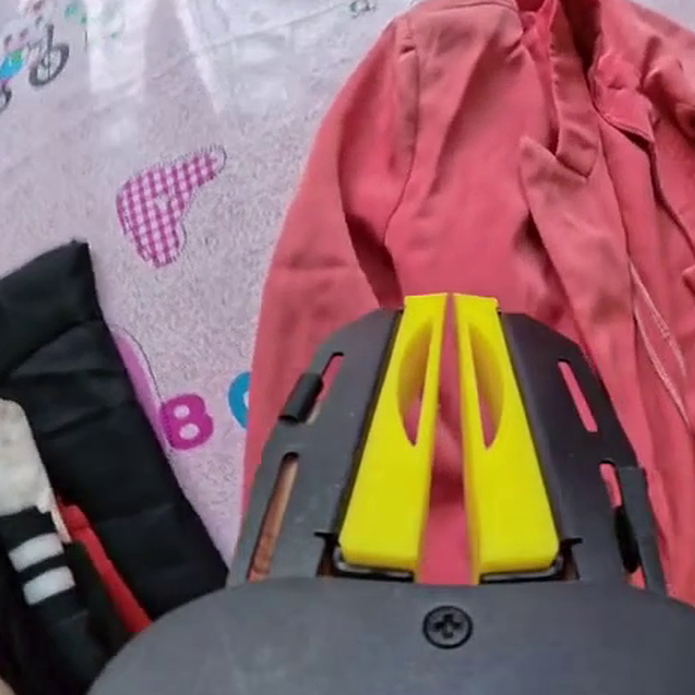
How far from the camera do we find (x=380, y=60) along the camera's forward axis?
0.234 m

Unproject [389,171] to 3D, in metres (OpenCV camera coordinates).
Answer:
(0.023, -0.105, 0.238)

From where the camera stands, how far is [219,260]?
25.7 cm

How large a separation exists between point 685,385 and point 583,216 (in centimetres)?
14.4

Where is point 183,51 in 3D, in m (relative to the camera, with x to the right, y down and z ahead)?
(-0.136, -0.218, 0.265)

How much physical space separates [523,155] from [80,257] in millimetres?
295

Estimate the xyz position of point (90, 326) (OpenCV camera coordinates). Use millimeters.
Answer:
(-164, -10, 247)

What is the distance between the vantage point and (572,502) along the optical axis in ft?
0.213

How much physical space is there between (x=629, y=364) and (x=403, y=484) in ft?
0.729

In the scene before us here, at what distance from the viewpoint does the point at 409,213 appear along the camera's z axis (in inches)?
9.13

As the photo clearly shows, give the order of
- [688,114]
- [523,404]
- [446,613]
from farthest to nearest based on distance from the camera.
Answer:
1. [688,114]
2. [523,404]
3. [446,613]

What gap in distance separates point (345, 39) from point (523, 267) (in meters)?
0.210

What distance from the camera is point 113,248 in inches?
10.39

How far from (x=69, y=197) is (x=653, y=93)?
1.472ft

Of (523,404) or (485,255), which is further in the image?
(485,255)

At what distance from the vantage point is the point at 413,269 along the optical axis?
0.231m

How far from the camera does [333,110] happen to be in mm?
237

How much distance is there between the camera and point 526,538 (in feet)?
0.206

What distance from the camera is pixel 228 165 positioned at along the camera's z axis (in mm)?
258

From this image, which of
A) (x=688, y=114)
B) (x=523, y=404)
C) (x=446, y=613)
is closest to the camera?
(x=446, y=613)

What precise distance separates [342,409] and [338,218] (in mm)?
164

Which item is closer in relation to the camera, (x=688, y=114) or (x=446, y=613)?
(x=446, y=613)

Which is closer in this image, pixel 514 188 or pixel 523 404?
pixel 523 404
